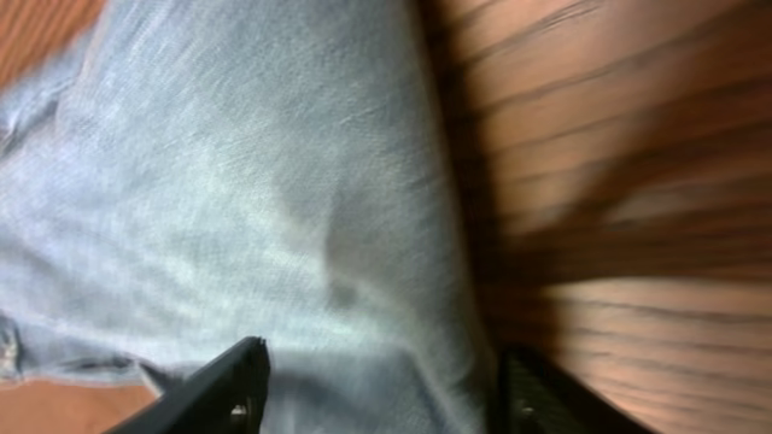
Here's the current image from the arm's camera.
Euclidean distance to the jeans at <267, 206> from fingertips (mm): 64
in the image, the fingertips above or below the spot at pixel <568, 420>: above
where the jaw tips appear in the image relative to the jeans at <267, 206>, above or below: below
